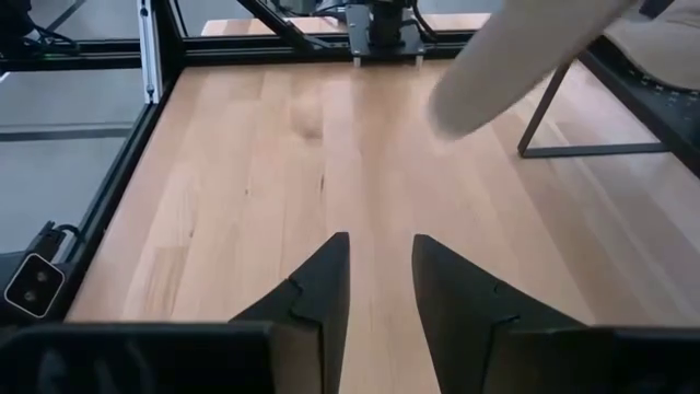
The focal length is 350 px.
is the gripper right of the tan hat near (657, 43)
no
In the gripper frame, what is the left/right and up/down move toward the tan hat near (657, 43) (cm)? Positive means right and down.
23.9, -7.3
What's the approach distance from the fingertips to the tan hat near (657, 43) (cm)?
21.4
